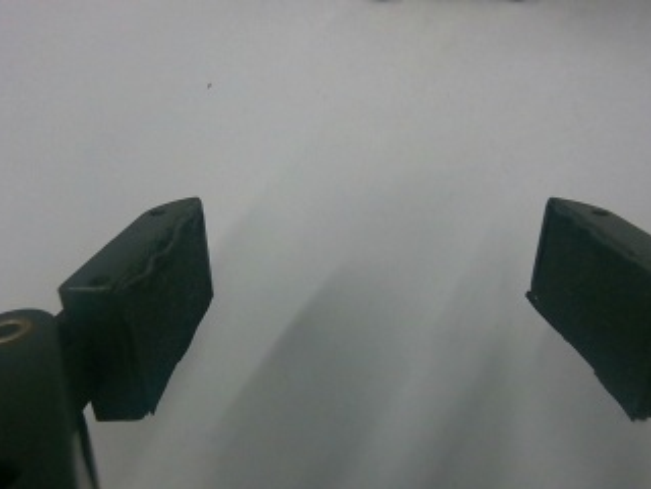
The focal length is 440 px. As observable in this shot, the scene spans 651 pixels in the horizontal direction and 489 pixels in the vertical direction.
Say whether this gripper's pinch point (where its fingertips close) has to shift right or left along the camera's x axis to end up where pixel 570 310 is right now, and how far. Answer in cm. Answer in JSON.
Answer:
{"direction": "right", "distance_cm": 4.0}

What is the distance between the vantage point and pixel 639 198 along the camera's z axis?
13.2 cm

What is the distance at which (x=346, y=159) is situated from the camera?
0.15 m

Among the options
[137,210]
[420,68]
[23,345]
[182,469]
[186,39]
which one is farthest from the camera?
[186,39]

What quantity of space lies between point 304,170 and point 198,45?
92 millimetres

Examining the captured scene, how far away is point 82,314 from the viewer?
0.07 metres

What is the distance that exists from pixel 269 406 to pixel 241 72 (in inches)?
5.37

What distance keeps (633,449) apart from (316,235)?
99 millimetres

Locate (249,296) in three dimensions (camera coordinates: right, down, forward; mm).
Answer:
(-22, 15, 132)

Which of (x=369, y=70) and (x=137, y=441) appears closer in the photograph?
(x=137, y=441)

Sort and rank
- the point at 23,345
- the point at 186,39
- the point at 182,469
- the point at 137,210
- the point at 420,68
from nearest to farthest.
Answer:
the point at 23,345
the point at 182,469
the point at 137,210
the point at 420,68
the point at 186,39

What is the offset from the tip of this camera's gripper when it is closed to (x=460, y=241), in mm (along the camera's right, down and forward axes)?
(32, 4, 25)

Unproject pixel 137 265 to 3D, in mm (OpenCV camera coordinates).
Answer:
(-31, 4, 75)

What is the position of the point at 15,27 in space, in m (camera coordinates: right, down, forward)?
(-0.155, -0.108, 0.226)

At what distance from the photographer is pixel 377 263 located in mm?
132

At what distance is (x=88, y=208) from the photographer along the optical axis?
0.16 m

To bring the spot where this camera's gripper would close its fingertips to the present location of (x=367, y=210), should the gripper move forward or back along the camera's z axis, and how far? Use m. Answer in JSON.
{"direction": "forward", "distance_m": 0.035}

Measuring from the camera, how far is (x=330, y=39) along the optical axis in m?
0.19

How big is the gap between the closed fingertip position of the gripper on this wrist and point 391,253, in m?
0.03

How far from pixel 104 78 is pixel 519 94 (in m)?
0.17

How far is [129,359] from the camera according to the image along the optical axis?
0.235ft

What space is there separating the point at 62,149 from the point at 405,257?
14.0cm

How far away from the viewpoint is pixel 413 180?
0.15 metres

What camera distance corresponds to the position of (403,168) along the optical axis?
0.491 ft

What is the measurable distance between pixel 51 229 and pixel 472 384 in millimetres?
144

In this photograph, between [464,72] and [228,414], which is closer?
[228,414]

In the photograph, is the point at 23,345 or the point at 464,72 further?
the point at 464,72
